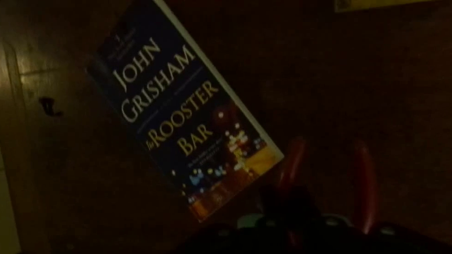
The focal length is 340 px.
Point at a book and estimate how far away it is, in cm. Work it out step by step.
Pixel: (171, 110)
Edge pixels: (115, 26), (242, 189)
Apparent size = √((242 - 115)² + (189 - 26)²) = 207 px
Physical size ≈ 19.4 cm
Distance from the camera = focal length × physical size / apparent size = 340 × 19.4 / 207 = 31.9 cm
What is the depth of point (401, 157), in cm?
27.4
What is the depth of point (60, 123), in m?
0.400
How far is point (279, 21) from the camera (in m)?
0.288
